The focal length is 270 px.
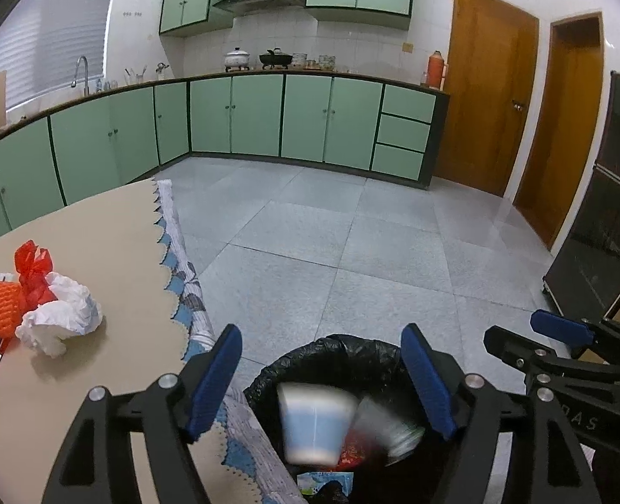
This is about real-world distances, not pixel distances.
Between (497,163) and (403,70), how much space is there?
1.236m

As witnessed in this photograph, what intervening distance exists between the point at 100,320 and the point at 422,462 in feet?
1.621

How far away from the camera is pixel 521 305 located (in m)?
0.916

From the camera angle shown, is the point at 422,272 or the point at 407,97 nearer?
the point at 422,272

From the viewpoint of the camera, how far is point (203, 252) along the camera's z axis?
1.098m

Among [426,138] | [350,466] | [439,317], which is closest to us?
[350,466]

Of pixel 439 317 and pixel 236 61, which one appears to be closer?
pixel 439 317

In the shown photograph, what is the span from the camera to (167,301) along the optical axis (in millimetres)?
182

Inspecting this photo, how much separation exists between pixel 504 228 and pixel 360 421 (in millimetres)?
1766

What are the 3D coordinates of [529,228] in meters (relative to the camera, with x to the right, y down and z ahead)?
(1.760, -0.215, 1.619)

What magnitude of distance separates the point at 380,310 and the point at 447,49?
2316 mm

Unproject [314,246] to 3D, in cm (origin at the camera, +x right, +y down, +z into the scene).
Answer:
(2.0, -2.5, 118.0)

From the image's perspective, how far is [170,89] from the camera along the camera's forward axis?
67.56 inches

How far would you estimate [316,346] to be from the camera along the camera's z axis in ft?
1.335

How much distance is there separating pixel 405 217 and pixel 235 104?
5.249 ft

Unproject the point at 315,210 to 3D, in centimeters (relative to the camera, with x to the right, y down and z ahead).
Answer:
(3.2, -23.0, 146.7)

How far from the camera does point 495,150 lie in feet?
6.419

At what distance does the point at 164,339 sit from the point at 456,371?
6.65 inches

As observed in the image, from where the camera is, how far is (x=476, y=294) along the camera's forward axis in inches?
38.01

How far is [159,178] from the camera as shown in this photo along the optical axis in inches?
72.16

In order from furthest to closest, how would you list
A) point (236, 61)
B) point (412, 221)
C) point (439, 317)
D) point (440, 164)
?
point (440, 164) > point (236, 61) > point (412, 221) > point (439, 317)

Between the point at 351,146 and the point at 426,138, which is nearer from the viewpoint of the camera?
the point at 426,138

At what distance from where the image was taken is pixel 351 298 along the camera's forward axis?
36.53 inches
